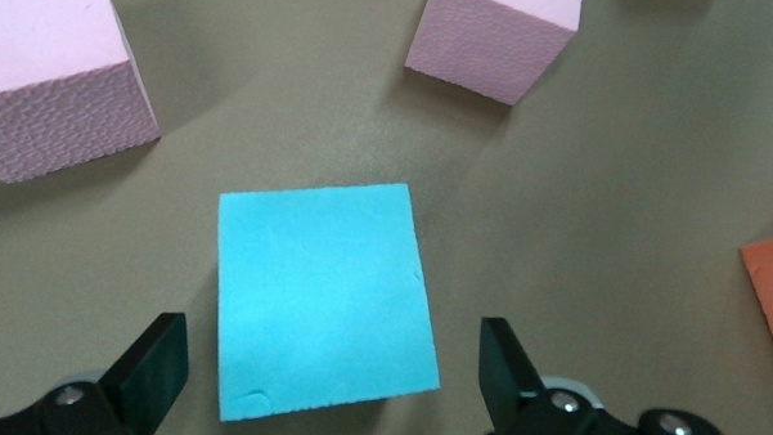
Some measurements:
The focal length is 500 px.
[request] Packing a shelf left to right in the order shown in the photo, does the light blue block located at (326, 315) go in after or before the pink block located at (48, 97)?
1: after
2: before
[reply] 1: after
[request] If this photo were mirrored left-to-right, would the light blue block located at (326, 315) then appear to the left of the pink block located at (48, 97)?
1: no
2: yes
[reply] 2: yes
